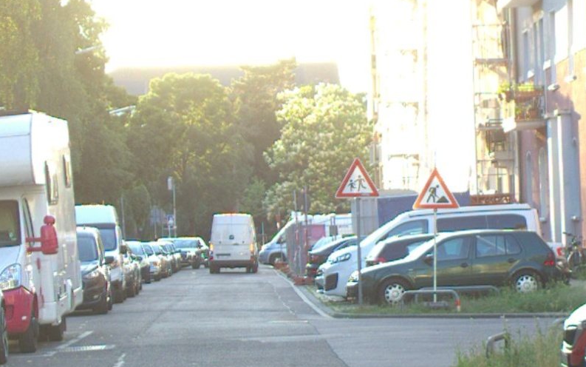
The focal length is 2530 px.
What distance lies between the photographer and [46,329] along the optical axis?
107 feet

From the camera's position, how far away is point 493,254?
1890 inches

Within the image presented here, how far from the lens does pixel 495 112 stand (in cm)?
7692

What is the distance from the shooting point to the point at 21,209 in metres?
34.1

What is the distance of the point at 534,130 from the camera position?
7698 cm

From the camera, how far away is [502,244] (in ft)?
157

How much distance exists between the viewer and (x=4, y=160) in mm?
32697

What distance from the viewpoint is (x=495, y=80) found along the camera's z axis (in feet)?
249

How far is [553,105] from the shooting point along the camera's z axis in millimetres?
69952

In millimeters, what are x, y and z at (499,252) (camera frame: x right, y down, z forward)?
(3912, 1300, 47975)

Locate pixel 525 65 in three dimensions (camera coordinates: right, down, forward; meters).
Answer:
(6.96, -3.52, 76.14)
